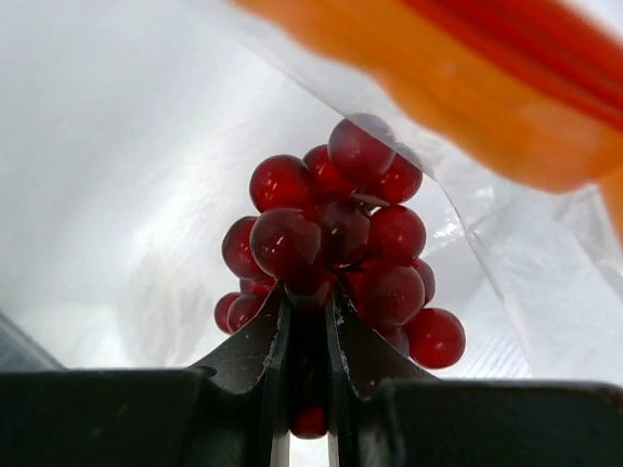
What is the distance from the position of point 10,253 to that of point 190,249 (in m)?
0.16

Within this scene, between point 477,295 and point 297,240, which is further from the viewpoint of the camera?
point 477,295

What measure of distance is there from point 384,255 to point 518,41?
0.752 feet

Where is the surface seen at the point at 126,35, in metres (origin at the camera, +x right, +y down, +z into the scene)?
(-0.153, -0.164, 0.352)

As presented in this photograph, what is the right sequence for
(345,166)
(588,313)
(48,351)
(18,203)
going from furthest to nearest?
(18,203) > (48,351) > (588,313) > (345,166)

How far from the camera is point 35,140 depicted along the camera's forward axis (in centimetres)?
35.6

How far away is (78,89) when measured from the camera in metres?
0.35

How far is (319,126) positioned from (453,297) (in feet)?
0.51

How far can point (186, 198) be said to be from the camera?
1.064 ft

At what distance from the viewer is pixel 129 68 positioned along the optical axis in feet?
1.14

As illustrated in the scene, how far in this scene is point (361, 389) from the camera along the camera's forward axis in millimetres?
63

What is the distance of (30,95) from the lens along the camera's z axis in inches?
14.26

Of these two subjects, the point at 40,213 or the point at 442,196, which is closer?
the point at 442,196

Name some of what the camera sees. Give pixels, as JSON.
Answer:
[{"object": "clear zip-top bag", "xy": [138, 134]}]

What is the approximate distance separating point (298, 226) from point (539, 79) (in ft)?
0.78

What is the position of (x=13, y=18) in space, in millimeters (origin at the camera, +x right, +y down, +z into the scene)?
(-261, -188, 375)

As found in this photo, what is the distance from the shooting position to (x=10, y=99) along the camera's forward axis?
0.36 m

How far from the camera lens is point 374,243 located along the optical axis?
0.14m
